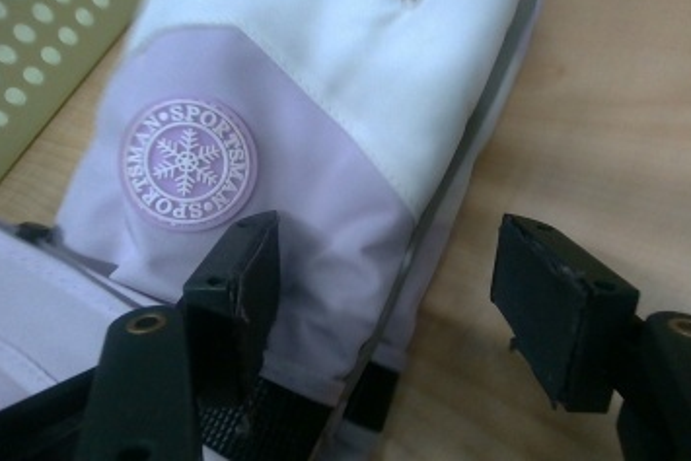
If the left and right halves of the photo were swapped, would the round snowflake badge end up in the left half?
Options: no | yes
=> no
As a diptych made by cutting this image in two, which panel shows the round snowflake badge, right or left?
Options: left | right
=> left
